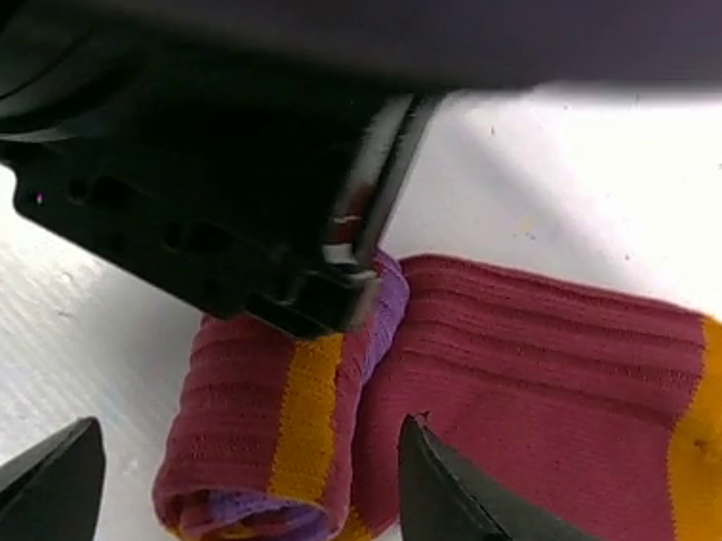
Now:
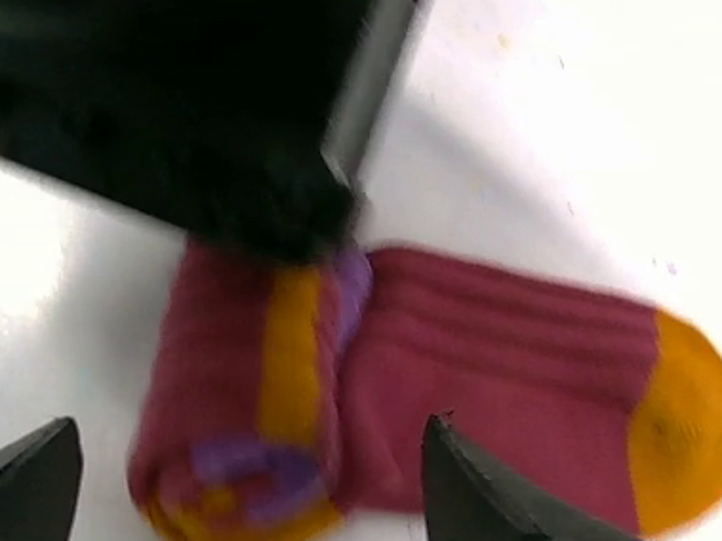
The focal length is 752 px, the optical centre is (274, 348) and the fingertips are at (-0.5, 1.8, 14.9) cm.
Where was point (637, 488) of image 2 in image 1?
[676, 505]
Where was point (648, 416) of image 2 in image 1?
[690, 430]
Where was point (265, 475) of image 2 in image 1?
[279, 519]
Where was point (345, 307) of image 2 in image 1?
[375, 335]
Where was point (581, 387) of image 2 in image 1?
[620, 401]
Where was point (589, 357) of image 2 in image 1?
[629, 369]
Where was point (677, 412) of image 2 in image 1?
[721, 426]
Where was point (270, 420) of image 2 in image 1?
[283, 476]
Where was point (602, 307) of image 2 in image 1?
[646, 316]
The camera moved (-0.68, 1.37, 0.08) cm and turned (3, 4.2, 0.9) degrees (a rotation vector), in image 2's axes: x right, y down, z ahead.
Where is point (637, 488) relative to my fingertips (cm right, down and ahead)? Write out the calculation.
Match in image 1: (676, 505)
Lens distortion: small
Corrected for the turn = (676, 505) rotated by (-3, -4.2, -0.9) degrees = (615, 534)
Disparity in y = 534 − 488 = 46 px
Pixels from centre = 534 − 348 = 186 px
Depth = (focal length × move down − pixels from centre × move ahead) / disparity = (752 × 1.37 − 186 × 0.08) / 46 = (1030.24 − 14.88) / 46 = 1015.36 / 46 = 22.1 cm
Right of the camera = (x − centre x) × depth / focal length = (637 − 274) × 22.1 / 752 = 10.7 cm
Down from the camera = (y − centre y) × depth / focal length = (488 − 348) × 22.1 / 752 = 4.1 cm
Offset = (right, down, depth) − fingertips = (10.7, 4.1, 22.1) − (-0.5, 1.8, 14.9) = (11.2, 2.3, 7.2) cm
If I closed now, would that point be between the fingertips? no
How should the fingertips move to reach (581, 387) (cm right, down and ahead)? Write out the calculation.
Match in image 1: (620, 401)
Lens distortion: small
Corrected for the turn = (620, 401) rotated by (-3, -4.2, -0.9) degrees = (558, 434)
Disparity in y = 434 − 387 = 47 px
Pixels from centre = 434 − 348 = 86 px
Depth = (focal length × move down − pixels from centre × move ahead) / disparity = (752 × 1.37 − 86 × 0.08) / 47 = (1030.24 − 6.88) / 47 = 1023.36 / 47 = 21.8 cm
Right of the camera = (x − centre x) × depth / focal length = (581 − 274) × 21.8 / 752 = 8.9 cm
Down from the camera = (y − centre y) × depth / focal length = (387 − 348) × 21.8 / 752 = 1.1 cm
Offset = (right, down, depth) − fingertips = (8.9, 1.1, 21.8) − (-0.5, 1.8, 14.9) = (9.4, -0.7, 6.9) cm
If I closed now, would that point be between the fingertips? no
